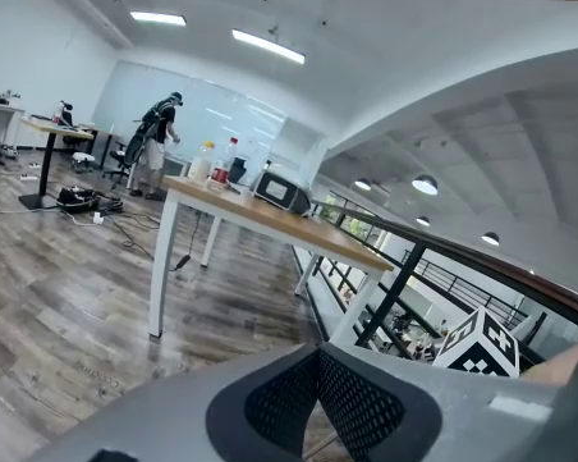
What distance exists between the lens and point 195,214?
10.283 feet

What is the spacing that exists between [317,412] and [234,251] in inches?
74.64

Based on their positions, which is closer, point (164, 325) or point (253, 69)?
point (164, 325)

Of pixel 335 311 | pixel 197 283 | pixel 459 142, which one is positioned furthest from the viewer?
pixel 459 142

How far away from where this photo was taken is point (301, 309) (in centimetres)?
164.5

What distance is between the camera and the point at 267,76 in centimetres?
354.9

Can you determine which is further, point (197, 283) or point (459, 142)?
point (459, 142)

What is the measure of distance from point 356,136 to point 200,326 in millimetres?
3081

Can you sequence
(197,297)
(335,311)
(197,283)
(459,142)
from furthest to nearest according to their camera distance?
(459,142) → (335,311) → (197,283) → (197,297)

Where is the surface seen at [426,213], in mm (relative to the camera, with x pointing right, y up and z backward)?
(5266, 780, -6363)

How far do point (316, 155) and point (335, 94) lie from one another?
1411 mm

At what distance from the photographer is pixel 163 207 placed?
9.042 ft

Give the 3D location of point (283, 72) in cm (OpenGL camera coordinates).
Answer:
(-21.8, 333.7, -351.7)

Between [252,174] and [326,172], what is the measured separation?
11.000 ft

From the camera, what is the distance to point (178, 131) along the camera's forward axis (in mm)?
3612

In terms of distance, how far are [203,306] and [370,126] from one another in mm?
2688

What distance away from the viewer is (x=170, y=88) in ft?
11.23

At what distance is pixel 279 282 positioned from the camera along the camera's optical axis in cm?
200.7

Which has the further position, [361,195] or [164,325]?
[361,195]

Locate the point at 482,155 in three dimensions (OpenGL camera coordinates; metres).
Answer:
(4.089, 1.761, -2.849)

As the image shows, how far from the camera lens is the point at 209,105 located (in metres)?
3.61

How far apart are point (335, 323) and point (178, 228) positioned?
81.68 inches

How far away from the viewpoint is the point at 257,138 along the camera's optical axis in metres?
3.86
